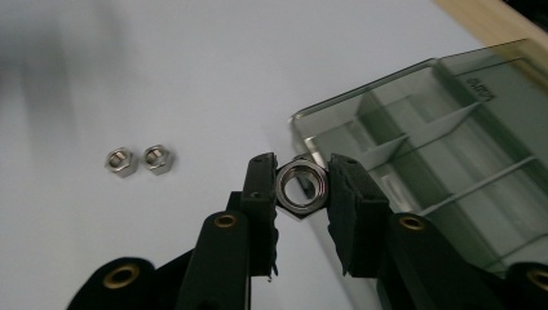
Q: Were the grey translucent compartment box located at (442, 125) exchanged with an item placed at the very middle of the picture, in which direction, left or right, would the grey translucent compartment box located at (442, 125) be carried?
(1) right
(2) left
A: 2
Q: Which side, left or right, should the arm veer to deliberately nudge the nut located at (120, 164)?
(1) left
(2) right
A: 1
